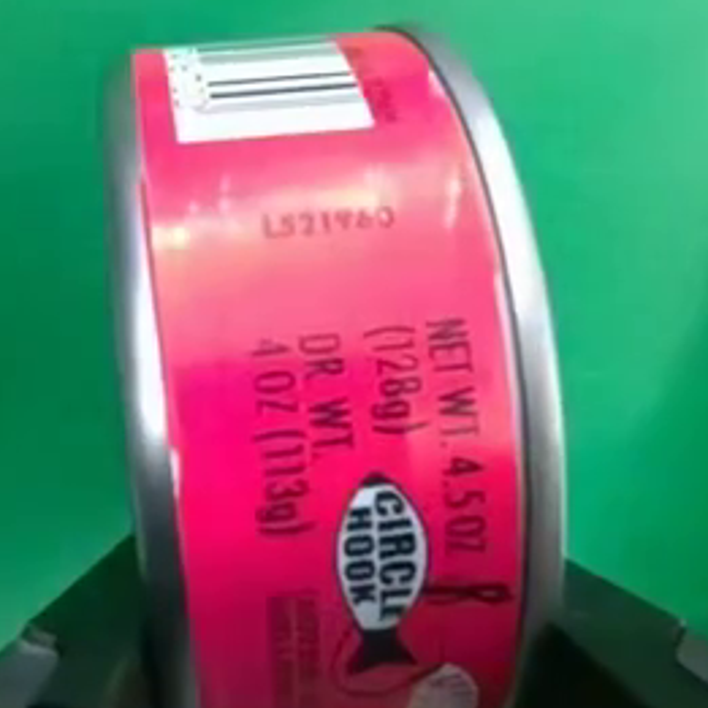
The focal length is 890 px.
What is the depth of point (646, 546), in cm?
24.2
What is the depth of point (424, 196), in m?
0.074
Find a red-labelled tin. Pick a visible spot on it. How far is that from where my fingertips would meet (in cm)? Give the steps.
Where the fingertips would meet: at (320, 560), depth ~ 10.9 cm
Red-labelled tin: at (337, 332), depth ~ 7.1 cm
Ahead = object depth - fingertip depth = 7.1 - 10.9 = -3.8 cm
Right of the fingertips ~ -0.2 cm
Down from the fingertips ~ -2.5 cm
Distance = sqrt(ahead**2 + right**2 + down**2) = sqrt((-3.8)**2 + (-0.2)**2 + (-2.5)**2) = 4.6 cm
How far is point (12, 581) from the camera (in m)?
0.152
